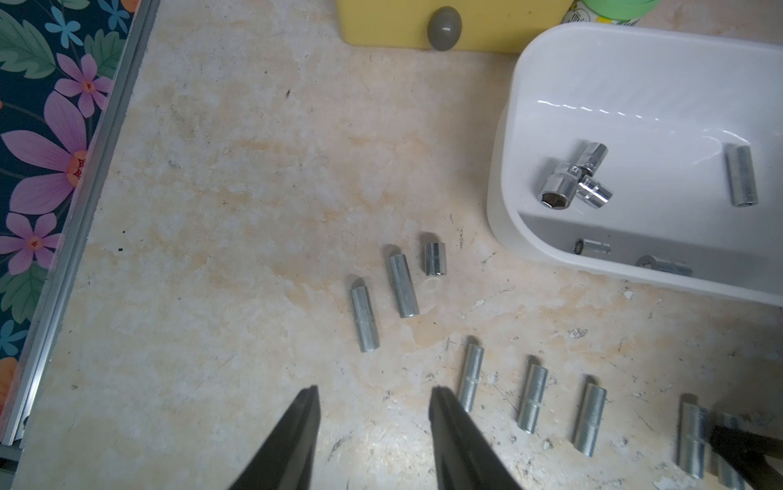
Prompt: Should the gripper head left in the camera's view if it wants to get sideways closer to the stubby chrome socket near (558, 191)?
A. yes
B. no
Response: B

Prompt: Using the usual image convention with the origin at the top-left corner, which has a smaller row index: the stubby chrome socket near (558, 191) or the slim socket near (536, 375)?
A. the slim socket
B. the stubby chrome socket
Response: B

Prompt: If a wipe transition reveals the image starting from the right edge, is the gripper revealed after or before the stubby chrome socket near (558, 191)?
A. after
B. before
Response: A

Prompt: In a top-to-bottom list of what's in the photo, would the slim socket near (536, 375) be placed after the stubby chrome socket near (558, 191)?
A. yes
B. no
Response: A

